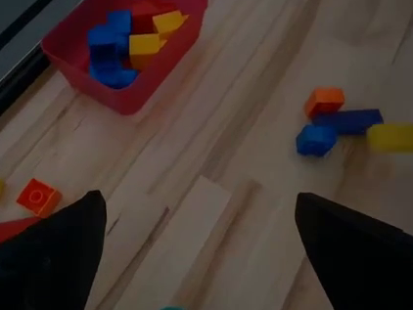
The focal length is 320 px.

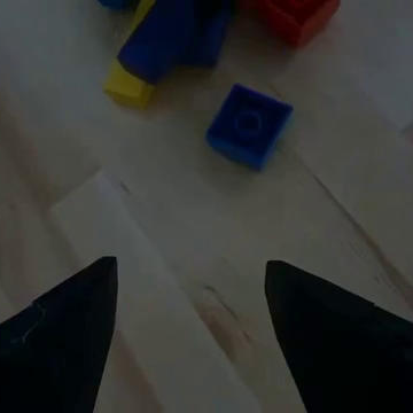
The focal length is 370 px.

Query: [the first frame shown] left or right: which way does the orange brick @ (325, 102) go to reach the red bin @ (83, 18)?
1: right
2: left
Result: 2
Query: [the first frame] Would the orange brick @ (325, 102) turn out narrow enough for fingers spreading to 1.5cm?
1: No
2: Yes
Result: 1
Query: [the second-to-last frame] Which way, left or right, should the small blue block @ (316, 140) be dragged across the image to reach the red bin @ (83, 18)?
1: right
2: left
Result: 2
